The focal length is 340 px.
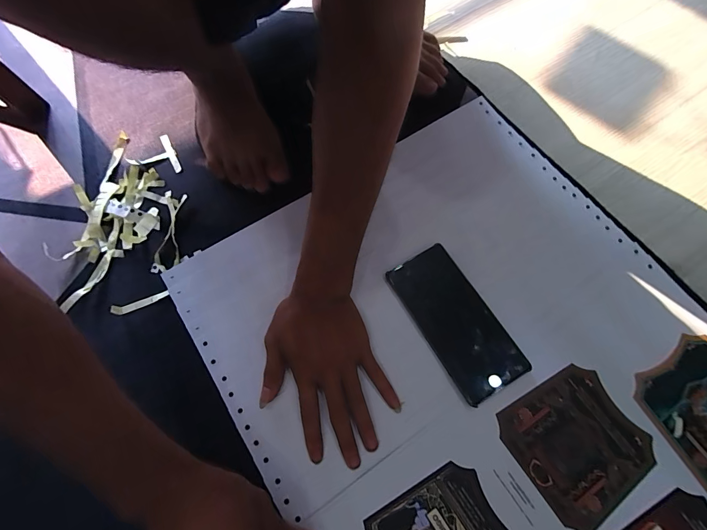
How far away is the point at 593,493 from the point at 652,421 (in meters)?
0.096

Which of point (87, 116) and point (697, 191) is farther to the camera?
point (87, 116)

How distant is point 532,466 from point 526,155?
373 millimetres

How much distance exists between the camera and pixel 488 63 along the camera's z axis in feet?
1.738

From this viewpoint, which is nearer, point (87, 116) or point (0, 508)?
point (0, 508)

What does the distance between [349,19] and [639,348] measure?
42.8 cm

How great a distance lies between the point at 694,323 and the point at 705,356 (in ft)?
0.115

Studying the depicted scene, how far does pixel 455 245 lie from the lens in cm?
41.0

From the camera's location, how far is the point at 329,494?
331 mm

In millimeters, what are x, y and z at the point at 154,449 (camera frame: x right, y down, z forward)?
(-153, 143, 264)

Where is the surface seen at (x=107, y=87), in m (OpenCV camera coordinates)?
(-0.366, -0.265, 0.509)

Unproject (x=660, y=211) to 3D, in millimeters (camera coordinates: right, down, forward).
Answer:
(404, -70, 449)

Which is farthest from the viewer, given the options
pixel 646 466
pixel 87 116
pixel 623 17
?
pixel 623 17

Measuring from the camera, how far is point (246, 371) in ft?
1.224

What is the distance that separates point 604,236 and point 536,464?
0.276 metres

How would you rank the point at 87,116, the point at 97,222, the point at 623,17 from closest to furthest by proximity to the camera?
the point at 97,222
the point at 87,116
the point at 623,17

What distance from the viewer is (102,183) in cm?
44.7

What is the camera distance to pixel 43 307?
24.9 centimetres

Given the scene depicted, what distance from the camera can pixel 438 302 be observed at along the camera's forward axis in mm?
390

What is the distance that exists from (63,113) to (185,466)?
0.532 meters

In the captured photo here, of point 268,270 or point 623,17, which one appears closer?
point 268,270

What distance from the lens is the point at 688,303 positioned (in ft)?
1.257

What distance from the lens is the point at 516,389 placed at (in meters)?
0.357
